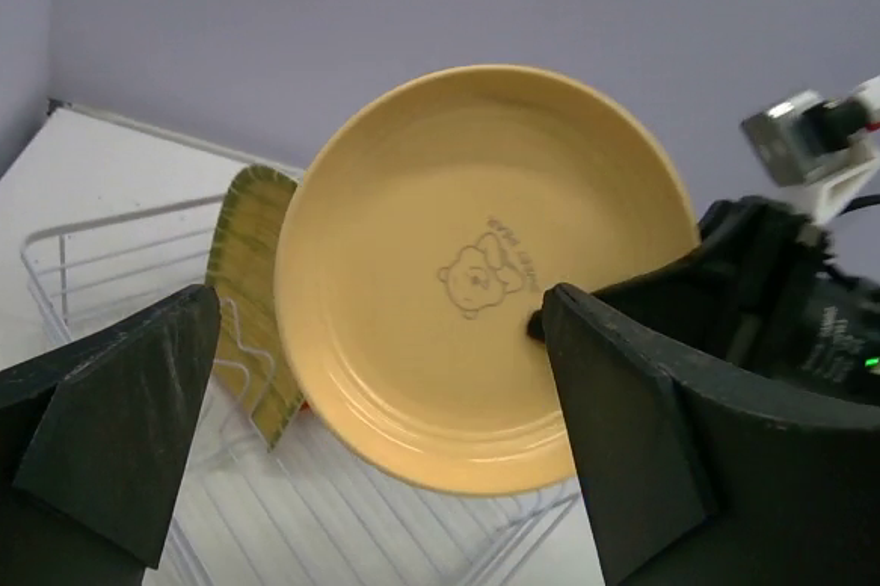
[request] How far do I shift left or right to line up with the dish rack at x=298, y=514? Measure in centimeters.
[reply] left: 7.9 centimetres
[request] how far ahead along the gripper direction is the yellow plate at x=488, y=185
Measure in centimeters.
[reply] 11.0 centimetres
[request] Say whether the yellow plate at x=488, y=185 is left of the gripper. (Y/N)
[reply] N
[request] How far ahead, along the approach direction, is the dish rack from the gripper fingers? Measure in centimeters.
[reply] 4.0 centimetres
